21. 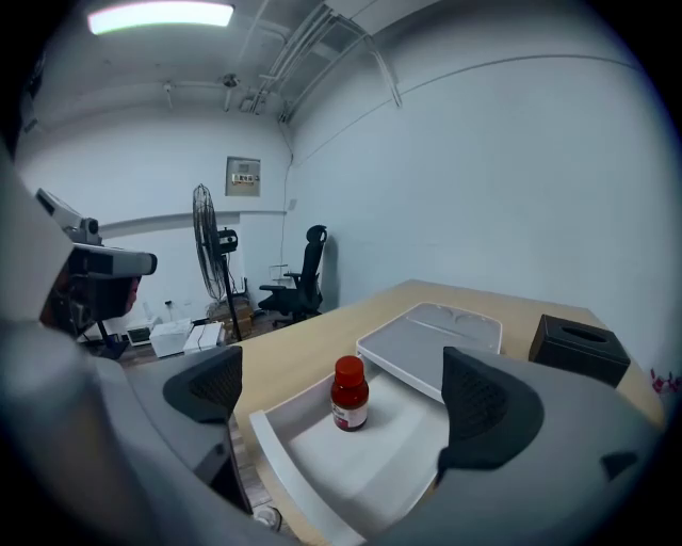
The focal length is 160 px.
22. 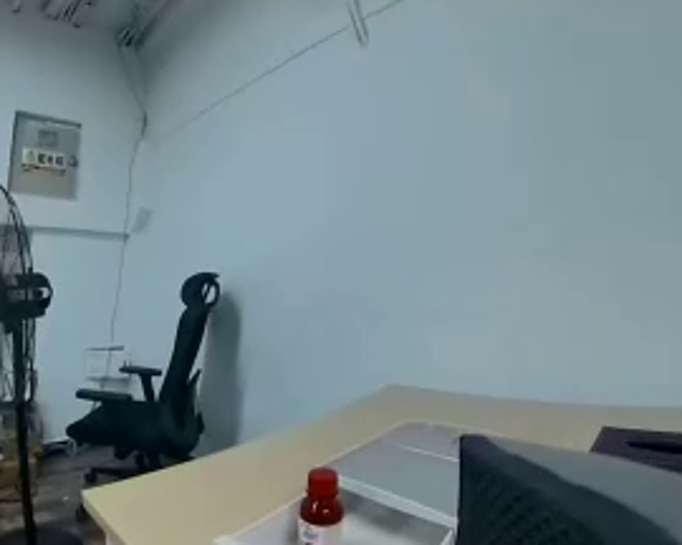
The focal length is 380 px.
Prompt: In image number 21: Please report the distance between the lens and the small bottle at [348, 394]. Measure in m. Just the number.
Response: 0.14

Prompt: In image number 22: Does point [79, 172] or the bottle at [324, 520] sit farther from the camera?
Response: point [79, 172]

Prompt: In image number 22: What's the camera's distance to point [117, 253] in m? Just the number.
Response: 2.17

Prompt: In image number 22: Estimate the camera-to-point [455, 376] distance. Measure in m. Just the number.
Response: 1.21

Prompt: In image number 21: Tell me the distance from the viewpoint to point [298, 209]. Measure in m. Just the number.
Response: 2.01

